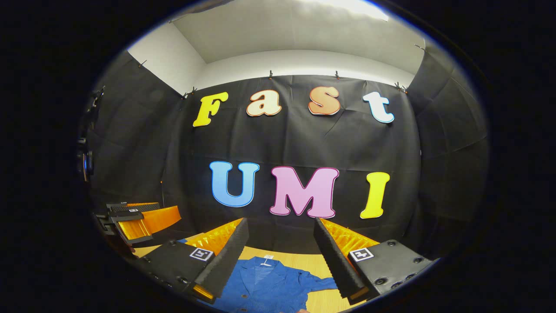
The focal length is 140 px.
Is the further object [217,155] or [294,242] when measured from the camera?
[217,155]

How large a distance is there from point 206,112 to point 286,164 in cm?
76.5

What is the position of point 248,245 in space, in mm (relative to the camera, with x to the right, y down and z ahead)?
(-200, 617, 710)

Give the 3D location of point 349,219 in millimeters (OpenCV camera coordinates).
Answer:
(378, 364, 620)

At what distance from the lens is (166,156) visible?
871 millimetres

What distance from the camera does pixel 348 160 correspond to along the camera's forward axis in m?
0.674

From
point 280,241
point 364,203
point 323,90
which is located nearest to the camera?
point 364,203

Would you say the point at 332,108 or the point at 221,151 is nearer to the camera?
the point at 332,108

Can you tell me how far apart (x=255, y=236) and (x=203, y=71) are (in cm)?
202.9

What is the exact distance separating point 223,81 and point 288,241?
1599 millimetres

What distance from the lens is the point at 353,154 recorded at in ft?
2.205

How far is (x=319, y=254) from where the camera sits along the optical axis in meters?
0.622

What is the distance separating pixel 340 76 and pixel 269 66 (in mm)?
643

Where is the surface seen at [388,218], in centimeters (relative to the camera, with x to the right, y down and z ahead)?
(65.2, 39.8, 56.1)

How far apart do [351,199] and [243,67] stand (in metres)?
1.556

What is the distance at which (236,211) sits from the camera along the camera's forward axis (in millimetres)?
752

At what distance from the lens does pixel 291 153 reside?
746mm

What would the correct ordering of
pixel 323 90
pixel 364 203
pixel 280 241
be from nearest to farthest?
pixel 364 203 → pixel 280 241 → pixel 323 90

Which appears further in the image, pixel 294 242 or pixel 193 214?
pixel 193 214

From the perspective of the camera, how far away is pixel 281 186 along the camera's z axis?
72.4cm

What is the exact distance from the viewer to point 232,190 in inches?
30.47

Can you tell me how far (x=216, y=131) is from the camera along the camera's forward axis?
0.854 metres

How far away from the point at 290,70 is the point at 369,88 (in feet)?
2.143
